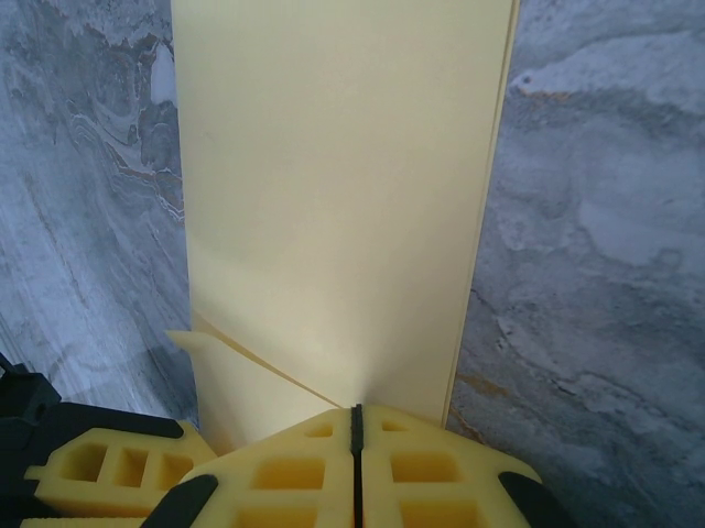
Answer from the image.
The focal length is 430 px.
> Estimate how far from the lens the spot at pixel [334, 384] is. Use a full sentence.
Seen from the camera, the spot at pixel [334, 384] lies at a depth of 10.0 cm.
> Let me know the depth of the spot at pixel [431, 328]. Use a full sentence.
The camera's distance to the spot at pixel [431, 328] comes out to 7.8 cm.
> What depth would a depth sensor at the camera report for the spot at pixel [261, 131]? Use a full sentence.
The camera is separated from the spot at pixel [261, 131] by 10.0 cm.
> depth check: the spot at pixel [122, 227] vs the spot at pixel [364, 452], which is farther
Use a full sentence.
Of the spot at pixel [122, 227] and the spot at pixel [364, 452], the one sitting further away is the spot at pixel [122, 227].
